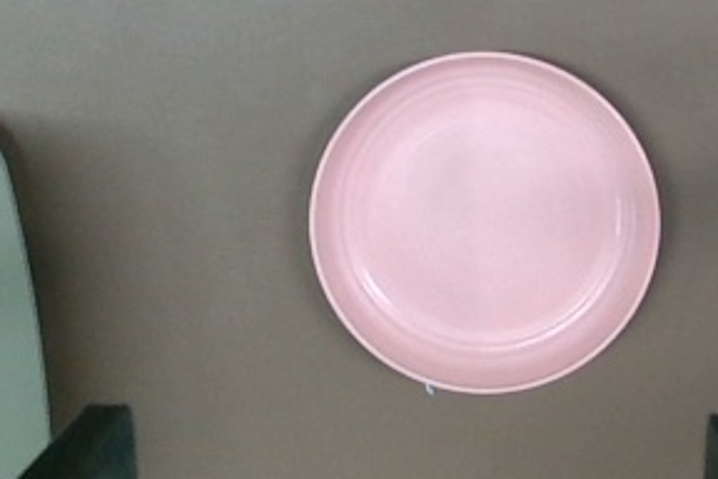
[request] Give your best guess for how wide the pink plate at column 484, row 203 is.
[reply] For the pink plate at column 484, row 203, the width is 19.9 cm.
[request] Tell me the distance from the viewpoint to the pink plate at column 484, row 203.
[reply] The pink plate at column 484, row 203 appears at a camera distance of 56.5 cm.
